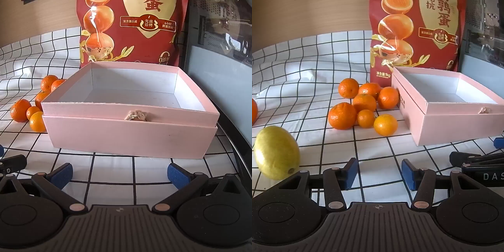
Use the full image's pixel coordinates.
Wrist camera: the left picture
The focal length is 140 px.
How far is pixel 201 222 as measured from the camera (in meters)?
0.042

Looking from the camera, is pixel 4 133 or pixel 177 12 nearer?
pixel 4 133

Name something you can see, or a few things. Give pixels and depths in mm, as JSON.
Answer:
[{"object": "pink box", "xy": [130, 135], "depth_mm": 151}, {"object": "mandarins", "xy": [21, 110], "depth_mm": 205}]

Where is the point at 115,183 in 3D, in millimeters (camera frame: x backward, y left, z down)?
(-141, 10, 60)

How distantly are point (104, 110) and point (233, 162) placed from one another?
0.620 ft

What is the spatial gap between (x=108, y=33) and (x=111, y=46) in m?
0.033

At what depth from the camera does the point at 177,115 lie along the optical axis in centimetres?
13.3

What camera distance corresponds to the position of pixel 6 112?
0.825 feet

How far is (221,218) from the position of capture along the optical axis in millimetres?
41

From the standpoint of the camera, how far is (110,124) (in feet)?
0.473

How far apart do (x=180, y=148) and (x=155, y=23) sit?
0.253 metres

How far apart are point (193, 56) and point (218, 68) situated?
0.360 ft

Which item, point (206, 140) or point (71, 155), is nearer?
point (206, 140)

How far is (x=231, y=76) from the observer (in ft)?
0.544

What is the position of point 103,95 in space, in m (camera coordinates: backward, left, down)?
(-0.292, 0.047, -0.063)

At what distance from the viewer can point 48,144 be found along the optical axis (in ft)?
0.594

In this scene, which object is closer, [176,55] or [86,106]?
[86,106]

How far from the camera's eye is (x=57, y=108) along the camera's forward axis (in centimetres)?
14.0
